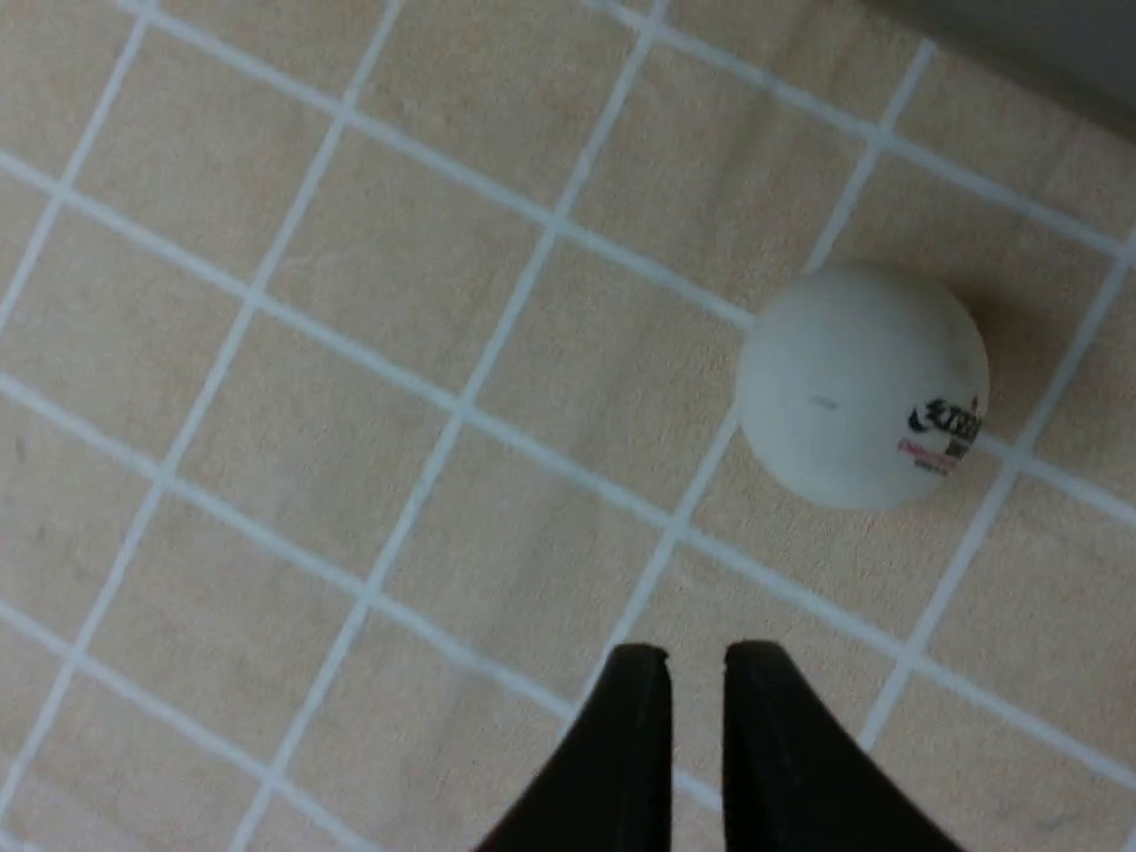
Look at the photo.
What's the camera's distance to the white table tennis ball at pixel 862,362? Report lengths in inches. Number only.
6.2
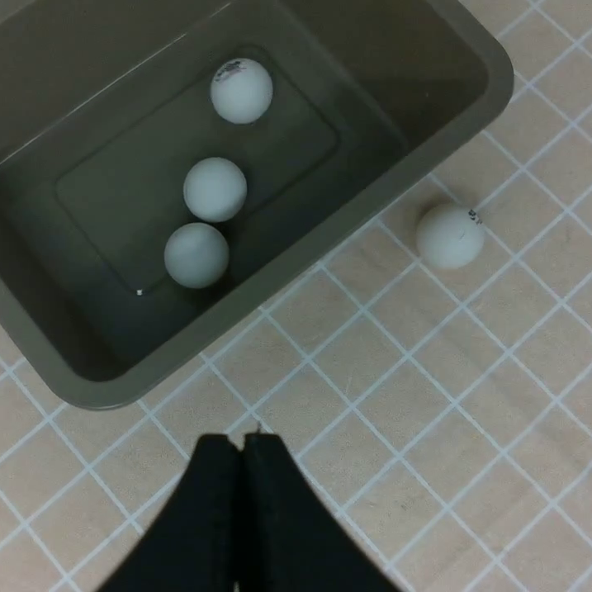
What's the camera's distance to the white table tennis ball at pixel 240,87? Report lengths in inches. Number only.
18.0
